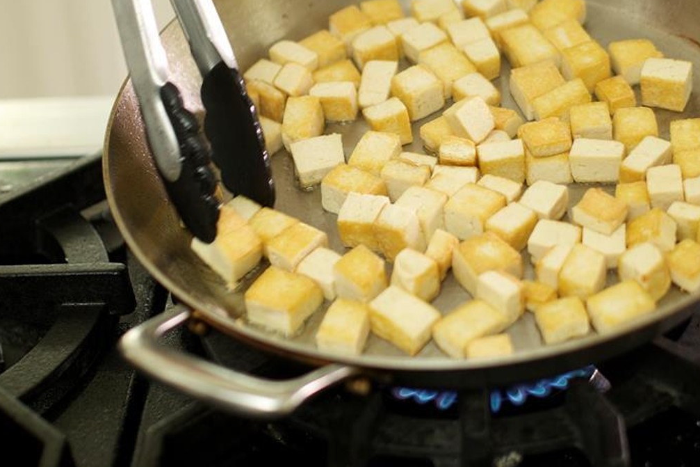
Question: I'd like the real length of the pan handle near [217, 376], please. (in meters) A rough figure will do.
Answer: about 0.08 meters

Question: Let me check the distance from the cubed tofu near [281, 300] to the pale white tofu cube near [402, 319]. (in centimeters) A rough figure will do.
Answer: about 5 centimeters

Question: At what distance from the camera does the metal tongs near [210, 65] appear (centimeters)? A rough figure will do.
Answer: about 66 centimeters

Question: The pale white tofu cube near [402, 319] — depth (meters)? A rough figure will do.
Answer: about 0.63 meters

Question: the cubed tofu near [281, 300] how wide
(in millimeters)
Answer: about 28 millimeters

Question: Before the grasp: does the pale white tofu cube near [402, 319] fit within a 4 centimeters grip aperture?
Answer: yes

